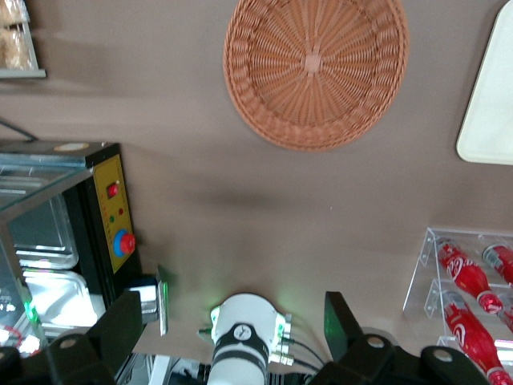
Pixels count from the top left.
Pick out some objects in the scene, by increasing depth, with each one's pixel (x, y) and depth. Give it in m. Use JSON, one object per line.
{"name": "red soda bottle", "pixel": [472, 337], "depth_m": 0.521}
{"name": "round wicker basket", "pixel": [304, 74], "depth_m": 0.549}
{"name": "red soda bottle", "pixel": [464, 272], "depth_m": 0.549}
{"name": "white cutting board", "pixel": [486, 135], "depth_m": 0.561}
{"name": "clear plastic container", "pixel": [42, 237], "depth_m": 0.627}
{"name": "clear plastic container", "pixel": [62, 301], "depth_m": 0.706}
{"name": "clear plastic container", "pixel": [423, 305], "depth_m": 0.719}

